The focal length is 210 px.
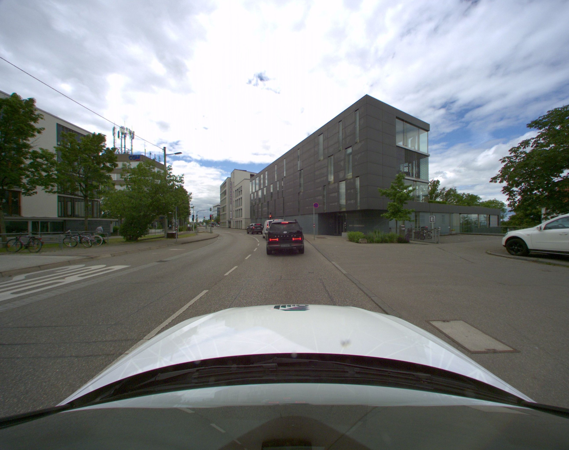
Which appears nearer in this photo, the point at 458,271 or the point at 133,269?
the point at 458,271

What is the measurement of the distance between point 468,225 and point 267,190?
3256 cm

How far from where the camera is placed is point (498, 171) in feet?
37.2

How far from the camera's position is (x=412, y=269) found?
663cm

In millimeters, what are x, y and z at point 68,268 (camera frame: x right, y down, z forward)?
(-8257, 1645, 8004)

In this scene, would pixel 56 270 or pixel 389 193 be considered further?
pixel 389 193

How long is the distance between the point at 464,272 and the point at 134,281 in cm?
949

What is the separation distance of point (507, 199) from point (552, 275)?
9.11 meters

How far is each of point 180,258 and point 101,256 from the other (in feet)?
11.8

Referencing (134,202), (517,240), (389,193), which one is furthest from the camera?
(389,193)

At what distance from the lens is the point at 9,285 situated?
5.79m

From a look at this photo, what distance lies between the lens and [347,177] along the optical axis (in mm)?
22089

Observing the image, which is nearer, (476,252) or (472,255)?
(472,255)

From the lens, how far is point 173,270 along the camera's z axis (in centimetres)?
761

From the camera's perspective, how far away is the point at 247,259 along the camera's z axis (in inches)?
372

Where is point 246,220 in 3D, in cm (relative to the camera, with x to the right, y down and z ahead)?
(-1219, -80, 6178)

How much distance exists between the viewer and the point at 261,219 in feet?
159

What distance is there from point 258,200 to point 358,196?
105 feet

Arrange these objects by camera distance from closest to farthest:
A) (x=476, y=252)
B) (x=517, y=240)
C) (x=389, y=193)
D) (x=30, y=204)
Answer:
(x=517, y=240)
(x=476, y=252)
(x=389, y=193)
(x=30, y=204)

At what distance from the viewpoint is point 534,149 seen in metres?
9.94

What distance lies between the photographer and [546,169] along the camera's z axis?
9.87 m

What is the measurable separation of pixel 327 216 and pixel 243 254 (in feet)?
61.4

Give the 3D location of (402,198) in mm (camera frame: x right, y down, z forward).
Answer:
(8516, -1864, 15909)
